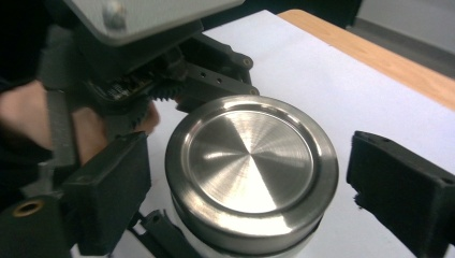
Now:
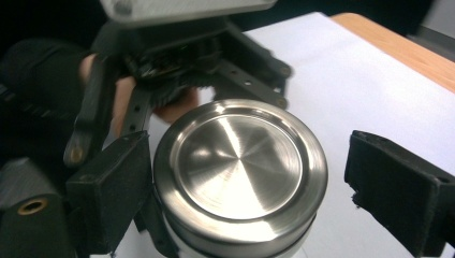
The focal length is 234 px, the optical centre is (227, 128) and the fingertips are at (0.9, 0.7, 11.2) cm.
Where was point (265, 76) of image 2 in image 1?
[228, 72]
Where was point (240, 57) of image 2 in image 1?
[200, 58]
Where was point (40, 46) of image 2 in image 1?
out of view
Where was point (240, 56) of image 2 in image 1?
[200, 57]
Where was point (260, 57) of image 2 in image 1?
[221, 53]
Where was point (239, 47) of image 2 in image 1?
[200, 48]
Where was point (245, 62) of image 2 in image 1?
[206, 62]
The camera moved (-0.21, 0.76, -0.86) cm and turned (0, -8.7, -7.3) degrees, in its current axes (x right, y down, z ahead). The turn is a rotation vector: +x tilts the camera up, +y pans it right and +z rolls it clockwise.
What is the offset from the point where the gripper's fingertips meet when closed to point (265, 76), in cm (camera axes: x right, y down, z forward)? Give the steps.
Same point in image 1: (228, 72)
Lens distortion: small
Without the rotation = (228, 72) rotated by (0, 8.7, 7.3) degrees = (271, 74)
Disparity in x = 271 - 265 = 6 px, too small to triangulate
Depth ~ 18.3 cm
Right of the camera = (x - centre x) * depth / focal length = (265 - 227) * 18.3 / 234 = 3.0 cm
Down from the camera = (y - centre y) * depth / focal length = (76 - 128) * 18.3 / 234 = -4.1 cm
From the fingertips = (right, down, depth) - fingertips = (3.0, -4.1, 18.3) - (0.9, 0.7, 11.2) = (2.1, -4.8, 7.1) cm
Between the fingers? no
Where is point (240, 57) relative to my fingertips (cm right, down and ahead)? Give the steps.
Same point in image 1: (200, 58)
Lens distortion: small
Without the rotation = (200, 58) rotated by (0, 8.7, 7.3) degrees = (245, 58)
Disparity in x = 245 - 240 = 5 px, too small to triangulate
Depth ~ 18.4 cm
Right of the camera = (x - centre x) * depth / focal length = (240 - 227) * 18.4 / 234 = 1.0 cm
Down from the camera = (y - centre y) * depth / focal length = (57 - 128) * 18.4 / 234 = -5.6 cm
From the fingertips = (right, down, depth) - fingertips = (1.0, -5.6, 18.4) - (0.9, 0.7, 11.2) = (0.1, -6.3, 7.2) cm
Between the fingers? no
